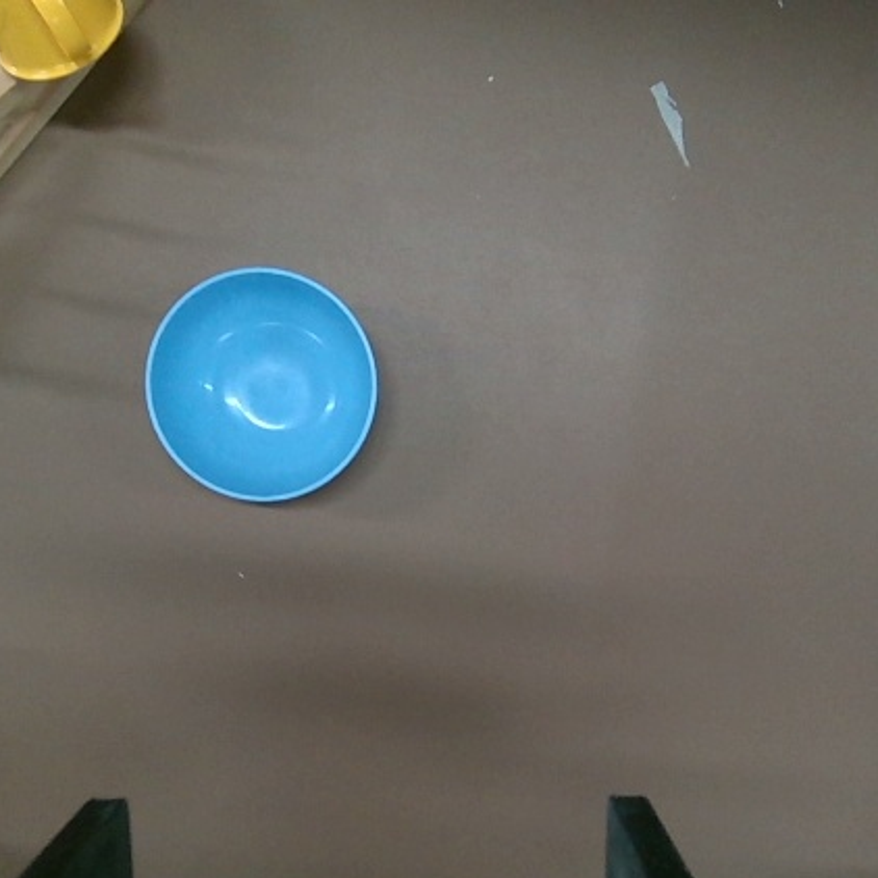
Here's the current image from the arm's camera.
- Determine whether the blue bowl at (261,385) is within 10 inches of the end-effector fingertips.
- No.
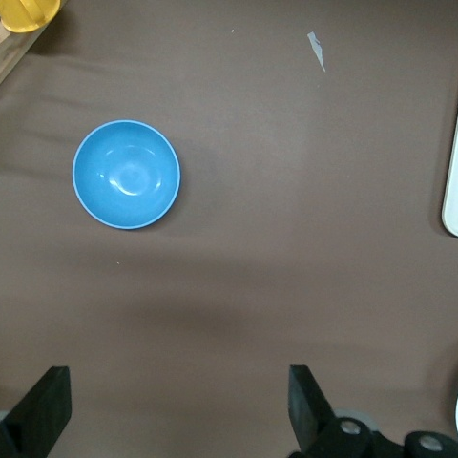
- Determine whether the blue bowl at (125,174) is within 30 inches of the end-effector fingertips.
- Yes.
